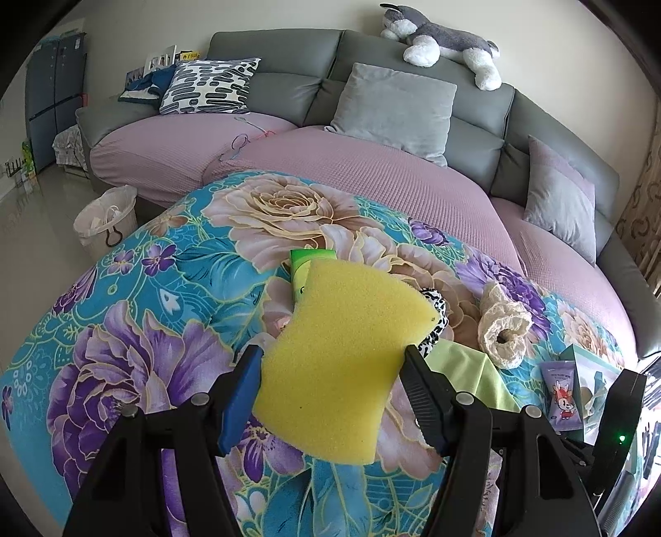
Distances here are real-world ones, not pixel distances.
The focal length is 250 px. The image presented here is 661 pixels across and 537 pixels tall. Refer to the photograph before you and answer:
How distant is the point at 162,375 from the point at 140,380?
0.021 meters

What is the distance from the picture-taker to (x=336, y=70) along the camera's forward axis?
2.664 ft

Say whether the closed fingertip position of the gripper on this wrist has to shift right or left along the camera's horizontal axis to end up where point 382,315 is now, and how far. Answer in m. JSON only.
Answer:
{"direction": "right", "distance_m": 0.025}

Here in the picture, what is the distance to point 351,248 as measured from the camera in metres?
0.305

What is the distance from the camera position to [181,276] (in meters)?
0.223

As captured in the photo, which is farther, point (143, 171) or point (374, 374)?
point (143, 171)

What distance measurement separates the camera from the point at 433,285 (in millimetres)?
298

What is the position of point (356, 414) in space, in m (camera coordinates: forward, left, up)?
(0.100, -0.012, -0.057)

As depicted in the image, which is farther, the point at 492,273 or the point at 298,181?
the point at 298,181

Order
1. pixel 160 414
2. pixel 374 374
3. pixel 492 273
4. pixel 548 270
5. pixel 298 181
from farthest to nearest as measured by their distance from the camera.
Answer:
pixel 548 270, pixel 298 181, pixel 492 273, pixel 374 374, pixel 160 414

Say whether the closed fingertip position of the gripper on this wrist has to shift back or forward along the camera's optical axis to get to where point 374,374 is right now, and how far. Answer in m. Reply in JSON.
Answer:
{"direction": "back", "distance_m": 0.024}

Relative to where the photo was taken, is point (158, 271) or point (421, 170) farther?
point (421, 170)

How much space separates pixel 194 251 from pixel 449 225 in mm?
426

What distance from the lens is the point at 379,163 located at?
555 mm

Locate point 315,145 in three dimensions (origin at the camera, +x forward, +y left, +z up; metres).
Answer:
(0.581, 0.036, 0.357)

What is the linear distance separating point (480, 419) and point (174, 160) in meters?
0.770

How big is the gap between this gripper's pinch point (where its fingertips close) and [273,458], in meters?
0.096

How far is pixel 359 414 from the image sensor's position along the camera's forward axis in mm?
100

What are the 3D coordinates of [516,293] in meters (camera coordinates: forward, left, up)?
(0.330, -0.303, -0.014)

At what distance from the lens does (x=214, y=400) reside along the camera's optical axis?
0.074 meters

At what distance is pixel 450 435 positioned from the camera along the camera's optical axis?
0.061 m

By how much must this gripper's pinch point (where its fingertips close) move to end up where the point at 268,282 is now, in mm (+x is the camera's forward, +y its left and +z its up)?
(110, 59, 36)

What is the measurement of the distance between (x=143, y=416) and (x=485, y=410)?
0.114 meters

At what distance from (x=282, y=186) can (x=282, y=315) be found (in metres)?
0.248

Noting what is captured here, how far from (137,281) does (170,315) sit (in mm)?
61

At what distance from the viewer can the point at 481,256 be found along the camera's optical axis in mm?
379

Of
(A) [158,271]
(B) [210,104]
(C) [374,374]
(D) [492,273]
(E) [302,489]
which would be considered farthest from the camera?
(B) [210,104]
